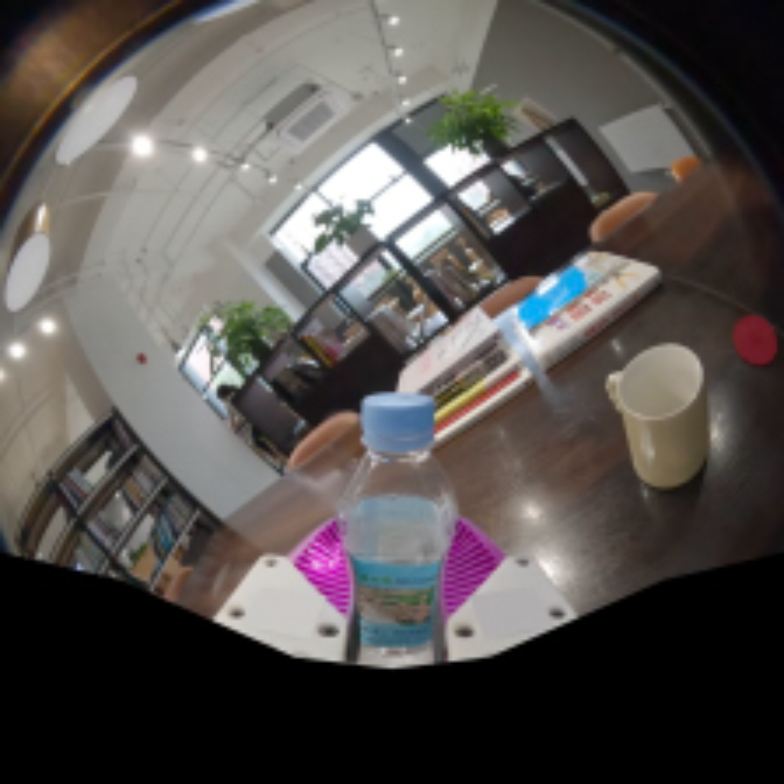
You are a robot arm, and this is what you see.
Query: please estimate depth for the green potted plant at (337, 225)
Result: Approx. 1.648 m
